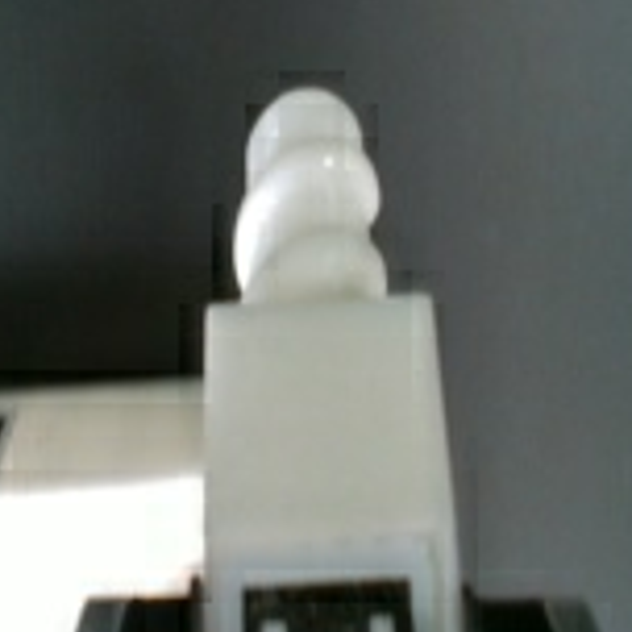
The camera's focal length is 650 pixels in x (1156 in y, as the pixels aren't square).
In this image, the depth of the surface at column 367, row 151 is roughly 170 mm.
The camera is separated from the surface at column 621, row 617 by 211 mm.
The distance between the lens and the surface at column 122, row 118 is 160 mm.
